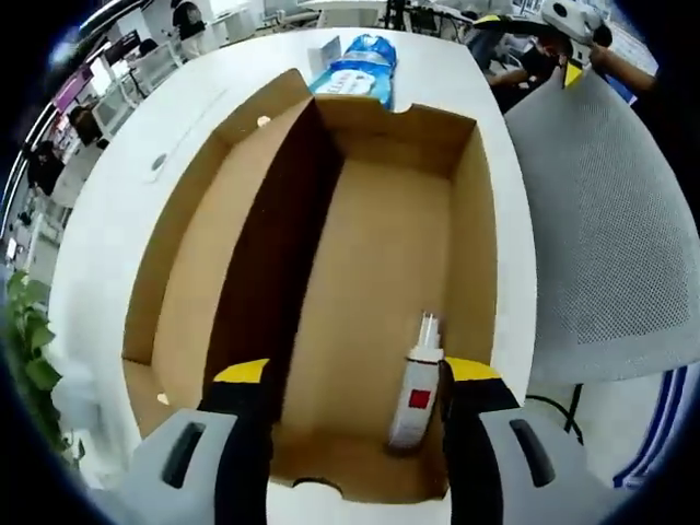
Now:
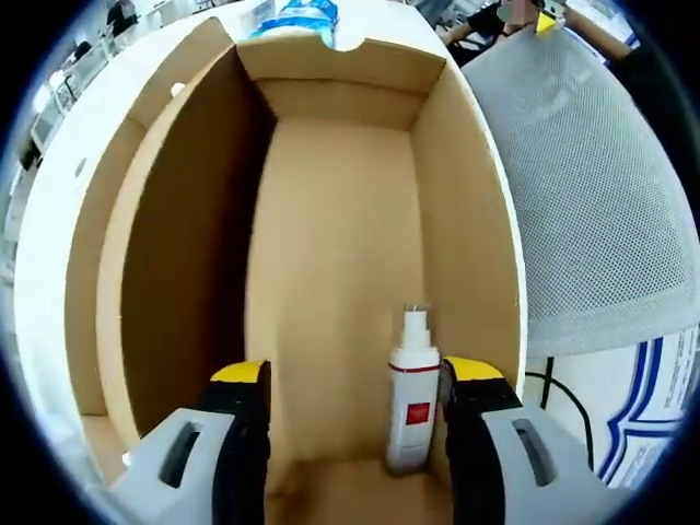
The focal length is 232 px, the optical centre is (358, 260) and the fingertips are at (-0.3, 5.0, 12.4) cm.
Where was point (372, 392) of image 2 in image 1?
[388, 378]
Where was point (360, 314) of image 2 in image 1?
[390, 315]
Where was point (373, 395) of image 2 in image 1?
[389, 381]
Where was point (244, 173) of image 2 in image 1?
[315, 197]
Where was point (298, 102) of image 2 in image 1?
[361, 145]
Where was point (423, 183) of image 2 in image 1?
[454, 223]
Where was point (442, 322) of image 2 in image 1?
[450, 328]
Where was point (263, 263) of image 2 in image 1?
[322, 271]
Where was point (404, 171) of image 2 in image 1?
[440, 212]
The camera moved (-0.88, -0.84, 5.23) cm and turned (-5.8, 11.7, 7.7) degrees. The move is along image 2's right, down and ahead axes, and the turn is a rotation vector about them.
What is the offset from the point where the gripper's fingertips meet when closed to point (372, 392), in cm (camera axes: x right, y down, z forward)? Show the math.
In image 1: (388, 378)
Lens distortion: large, but it has little effect on this depth
Corrected for the turn = (388, 378) rotated by (5.8, -11.7, -7.7) degrees = (353, 347)
Disparity in y = 347 - 392 = -45 px
Pixels from centre = 347 - 260 = 87 px
Depth = (focal length · move down - pixels from centre · move ahead) / disparity = (232 · (-0.84) - 87 · 5.23) / (-45) = (-194.88 - 455.01) / (-45) = -649.89 / (-45) = 14.4 cm
Right of the camera ≈ 1.0 cm
Down from the camera ≈ 9.3 cm
From the fingertips = (right, down, depth) - fingertips = (1.0, 9.3, 14.4) - (-0.3, 5.0, 12.4) = (1.3, 4.3, 2.0) cm
Would the fingertips close on that exact spot? no
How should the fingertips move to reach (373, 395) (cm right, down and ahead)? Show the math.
In image 1: (389, 381)
Lens distortion: large, but it has little effect on this depth
Corrected for the turn = (389, 381) rotated by (5.8, -11.7, -7.7) degrees = (355, 349)
Disparity in y = 349 - 395 = -46 px
Pixels from centre = 349 - 260 = 89 px
Depth = (focal length · move down - pixels from centre · move ahead) / disparity = (232 · (-0.84) - 89 · 5.23) / (-46) = (-194.88 - 465.47) / (-46) = -660.35 / (-46) = 14.4 cm
Right of the camera ≈ 1.1 cm
Down from the camera ≈ 9.6 cm
From the fingertips = (right, down, depth) - fingertips = (1.1, 9.6, 14.4) - (-0.3, 5.0, 12.4) = (1.4, 4.6, 2.0) cm
Would the fingertips close on that exact spot? no
